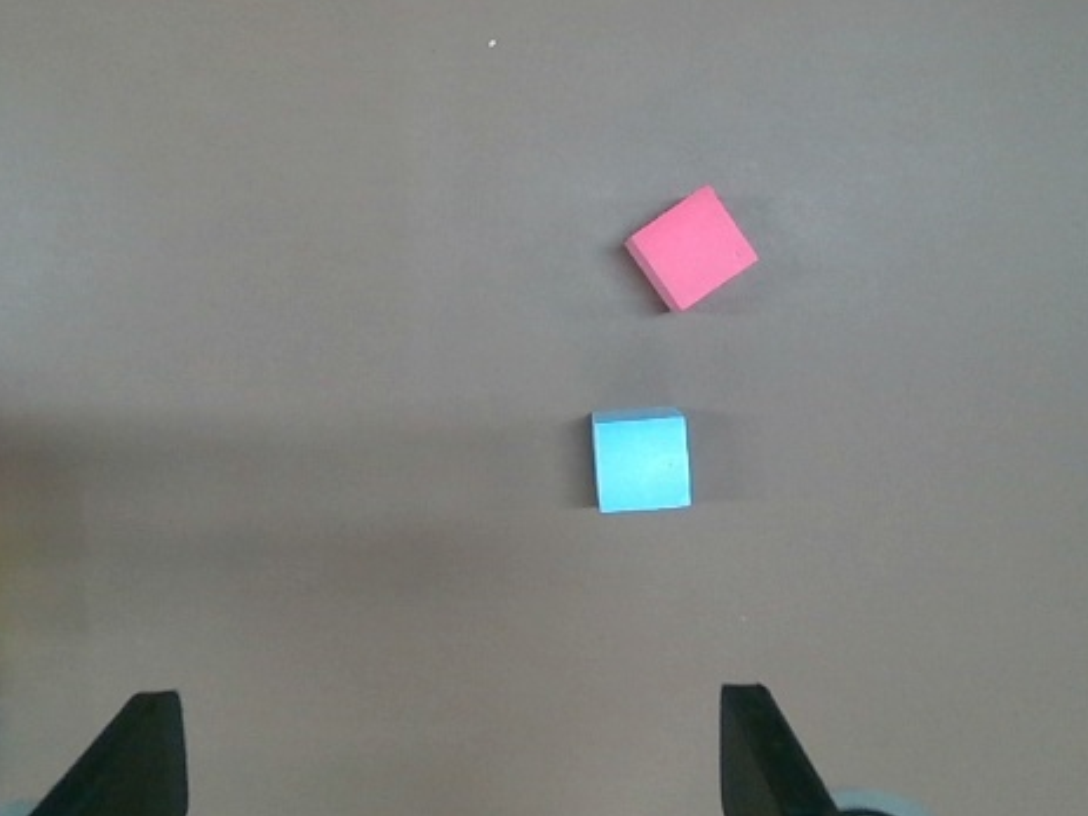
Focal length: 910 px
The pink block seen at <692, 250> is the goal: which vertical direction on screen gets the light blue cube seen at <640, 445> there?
up
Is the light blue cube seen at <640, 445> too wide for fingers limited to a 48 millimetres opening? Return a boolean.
true
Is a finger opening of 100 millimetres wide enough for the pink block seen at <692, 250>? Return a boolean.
true
